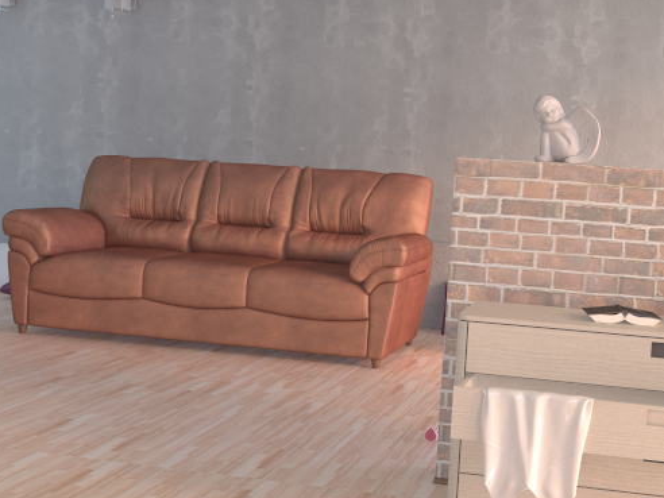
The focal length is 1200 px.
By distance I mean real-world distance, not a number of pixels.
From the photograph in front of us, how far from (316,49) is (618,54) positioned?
1907 millimetres

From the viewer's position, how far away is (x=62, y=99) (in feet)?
26.7

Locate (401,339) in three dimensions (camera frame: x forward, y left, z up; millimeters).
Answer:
(6261, -365, -472)

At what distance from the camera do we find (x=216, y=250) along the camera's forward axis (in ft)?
21.9

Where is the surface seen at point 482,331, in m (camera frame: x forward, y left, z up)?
(3.36, -0.42, -0.23)

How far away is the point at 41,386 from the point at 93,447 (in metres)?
1.04

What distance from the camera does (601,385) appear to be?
10.8 feet

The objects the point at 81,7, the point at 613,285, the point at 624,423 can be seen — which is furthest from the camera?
the point at 81,7

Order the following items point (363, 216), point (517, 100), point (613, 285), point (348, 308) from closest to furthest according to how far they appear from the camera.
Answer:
1. point (613, 285)
2. point (348, 308)
3. point (363, 216)
4. point (517, 100)

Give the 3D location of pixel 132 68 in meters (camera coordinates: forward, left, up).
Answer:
(8.01, 1.32, 1.21)

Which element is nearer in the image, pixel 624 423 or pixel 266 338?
pixel 624 423

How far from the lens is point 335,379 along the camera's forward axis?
5.57 m

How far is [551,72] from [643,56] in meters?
0.56

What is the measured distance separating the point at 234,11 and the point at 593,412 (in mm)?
5274

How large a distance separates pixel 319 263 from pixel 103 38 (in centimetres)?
267

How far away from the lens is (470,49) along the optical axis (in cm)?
741

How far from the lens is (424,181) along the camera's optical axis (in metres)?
6.63

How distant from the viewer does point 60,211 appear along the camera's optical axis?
21.9 ft

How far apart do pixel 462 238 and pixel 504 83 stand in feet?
12.3

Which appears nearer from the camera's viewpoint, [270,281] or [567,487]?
[567,487]

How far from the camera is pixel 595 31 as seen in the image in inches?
284

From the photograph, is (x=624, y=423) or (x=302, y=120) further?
(x=302, y=120)

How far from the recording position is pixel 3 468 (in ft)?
12.5
